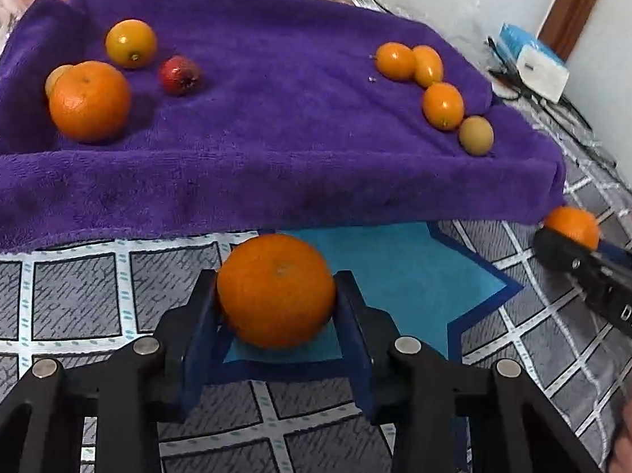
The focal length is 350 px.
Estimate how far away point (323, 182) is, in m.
0.131
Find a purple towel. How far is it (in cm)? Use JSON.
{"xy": [292, 134], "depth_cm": 18.5}
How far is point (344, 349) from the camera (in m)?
0.093
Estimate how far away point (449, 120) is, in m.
0.212
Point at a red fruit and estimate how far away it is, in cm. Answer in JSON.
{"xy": [179, 75], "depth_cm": 17.8}
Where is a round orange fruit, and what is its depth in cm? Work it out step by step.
Location: (276, 284)
Endpoints: (223, 311), (329, 271)
Size in pixels = sqrt((329 - 223)^2 + (311 - 271)^2) = 113 px
Physical size ≈ 3.5 cm
Depth = focal length * physical size / size in pixels = 350 * 3.5 / 113 = 10.8 cm
